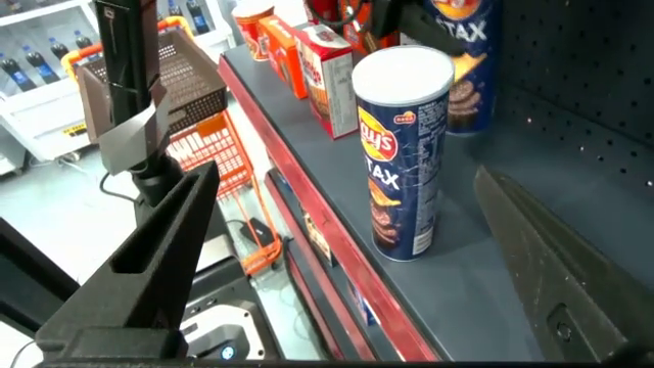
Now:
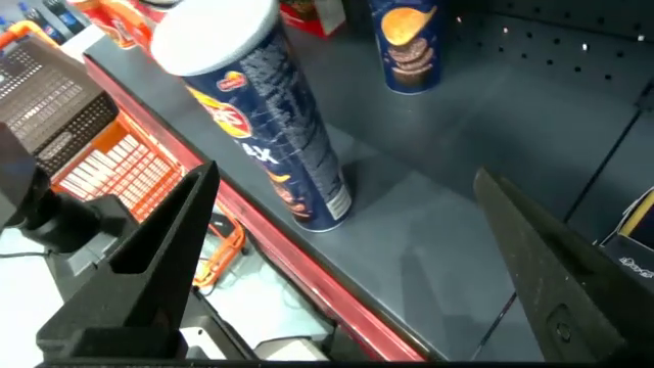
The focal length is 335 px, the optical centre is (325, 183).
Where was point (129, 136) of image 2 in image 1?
[225, 129]
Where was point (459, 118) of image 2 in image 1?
[545, 204]
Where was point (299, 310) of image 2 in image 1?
[306, 341]
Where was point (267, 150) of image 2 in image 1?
[395, 176]
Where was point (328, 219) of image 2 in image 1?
[406, 251]
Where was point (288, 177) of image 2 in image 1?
[398, 203]
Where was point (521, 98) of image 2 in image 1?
[610, 206]
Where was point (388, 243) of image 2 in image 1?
[454, 291]
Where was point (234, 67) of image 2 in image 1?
[413, 109]
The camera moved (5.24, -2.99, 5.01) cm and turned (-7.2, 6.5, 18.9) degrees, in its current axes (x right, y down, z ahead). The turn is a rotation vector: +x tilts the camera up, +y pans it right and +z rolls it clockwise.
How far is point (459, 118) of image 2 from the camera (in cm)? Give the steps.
Match in image 1: (545, 204)
Lens distortion: small
Without the rotation = (545, 204) rotated by (7.2, -6.5, -18.9) degrees = (486, 100)
Parallax in x = 486 - 459 = 27 px
Pixels from centre = 486 - 325 = 161 px
Depth = (focal length · move right - pixels from centre · move ahead) / parallax = (335 · 5.24 - 161 · 5.01) / 27 = (1755.4 - 806.61) / 27 = 948.79 / 27 = 35.1 cm
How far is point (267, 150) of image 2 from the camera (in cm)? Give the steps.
Match in image 1: (395, 176)
Lens distortion: small
Without the rotation = (395, 176) rotated by (7.2, -6.5, -18.9) degrees = (345, 119)
Parallax in x = 345 - 267 = 78 px
Pixels from centre = 345 - 325 = 20 px
Depth = (focal length · move right - pixels from centre · move ahead) / parallax = (335 · 5.24 - 20 · 5.01) / 78 = (1755.4 - 100.2) / 78 = 1655.2 / 78 = 21.2 cm
